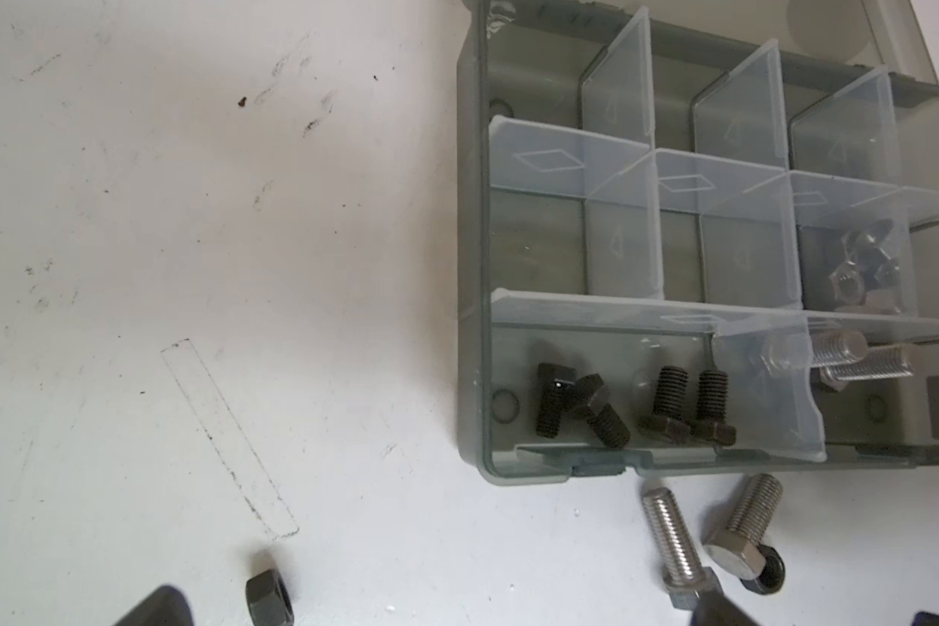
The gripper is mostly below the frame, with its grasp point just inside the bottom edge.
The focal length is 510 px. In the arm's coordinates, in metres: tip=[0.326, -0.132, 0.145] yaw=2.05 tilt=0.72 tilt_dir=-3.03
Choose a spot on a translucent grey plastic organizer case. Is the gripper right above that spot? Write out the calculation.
Translucent grey plastic organizer case: at (681, 157)
Going straight down, the gripper lands at: (348, 517)
Offset right in the picture: about 0.131 m
Offset up in the picture: about 0.145 m
Picture right, in the arm's axes = (cos(yaw), sin(yaw)) = (cos(2.05), sin(2.05)) = (-0.461, 0.887)
Picture up, in the arm's axes = (-sin(yaw), cos(yaw)) = (-0.887, -0.461)
Move = offset right * picture right + offset up * picture up = 0.131 * (-0.461, 0.887) + 0.145 * (-0.887, -0.461) = (-0.189, 0.049) m
Target = tip + move = (0.326, -0.132) + (-0.189, 0.049) = (0.137, -0.083) m
Length of the move = sqrt((-0.189)^2 + 0.049^2) = 0.195 m
Lined up (within 0.02 m)? 0.195 >= 0.02, so no
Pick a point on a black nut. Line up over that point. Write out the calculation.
Black nut: at (269, 603)
Going straight down, the gripper lands at: (348, 517)
Offset right in the picture: about -0.031 m
Offset up in the picture: about -0.025 m
Picture right, in the arm's axes = (cos(yaw), sin(yaw)) = (cos(2.05), sin(2.05)) = (-0.461, 0.887)
Picture up, in the arm's axes = (-sin(yaw), cos(yaw)) = (-0.887, -0.461)
Move = offset right * picture right + offset up * picture up = -0.031 * (-0.461, 0.887) + (-0.025) * (-0.887, -0.461) = (0.036, -0.016) m
Target = tip + move = (0.326, -0.132) + (0.036, -0.016) = (0.362, -0.148) m
Length of the move = sqrt(0.036^2 + (-0.016)^2) = 0.039 m
Lined up to begin with (within 0.02 m)? 0.039 >= 0.02, so no
